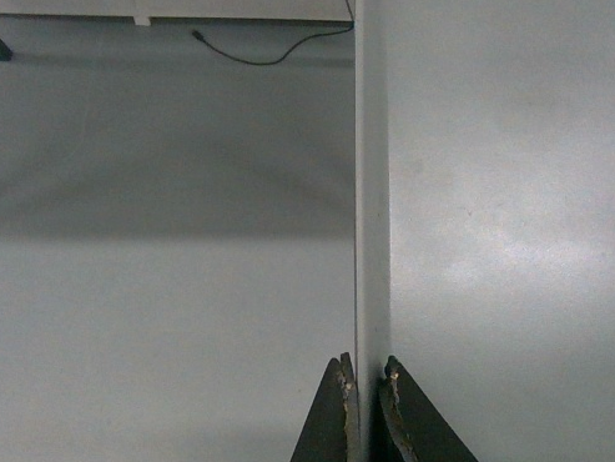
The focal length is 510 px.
Looking through the camera, the surface at (444, 136) is about 12.4 cm away.
The z-distance from the camera to the surface at (549, 26) is 13.6 cm.
Between the surface at (381, 445) and the surface at (412, 51), the one more in the foreground is the surface at (381, 445).
Of the surface at (283, 55) and the surface at (332, 457), the lower depth value goes to the surface at (332, 457).
The actual distance between the surface at (412, 51) and the surface at (381, 445) is close to 9.6 cm.
The direct distance between the surface at (376, 390) and the surface at (444, 136) works out to 6.6 cm.
